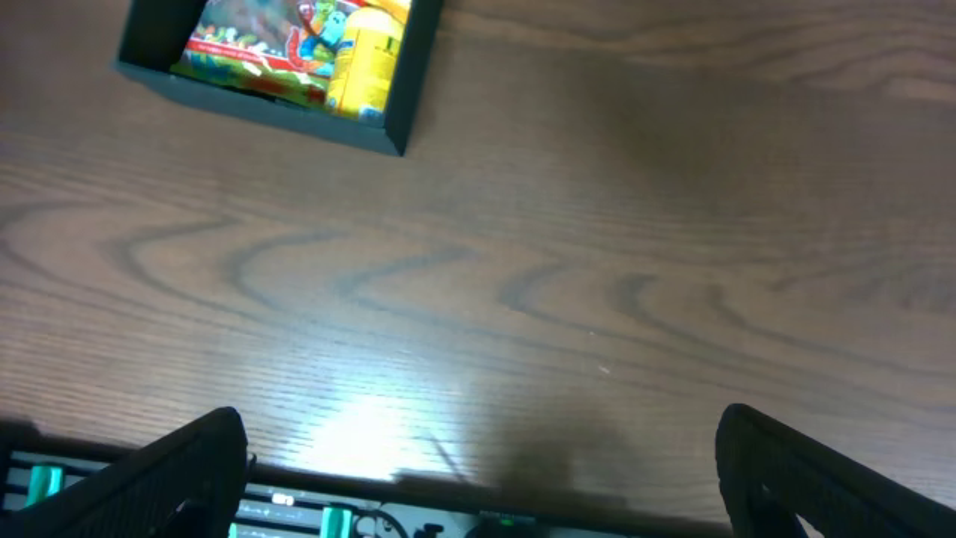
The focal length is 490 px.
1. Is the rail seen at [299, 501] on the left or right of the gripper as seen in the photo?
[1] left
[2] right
1
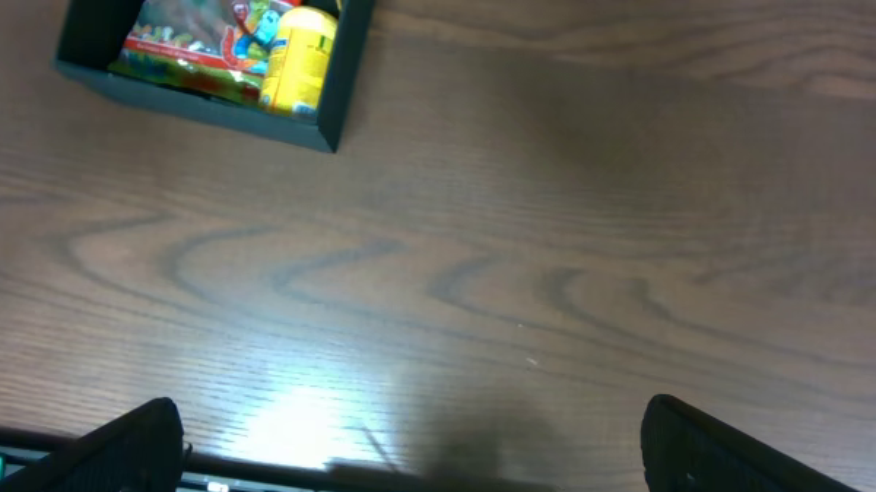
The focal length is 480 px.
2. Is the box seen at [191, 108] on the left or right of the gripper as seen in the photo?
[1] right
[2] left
2
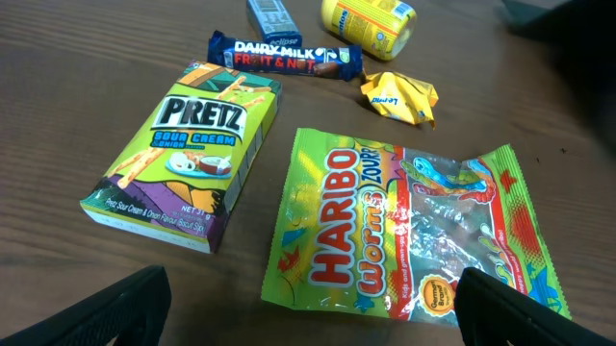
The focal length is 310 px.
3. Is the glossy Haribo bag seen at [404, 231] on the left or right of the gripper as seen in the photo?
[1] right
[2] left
1
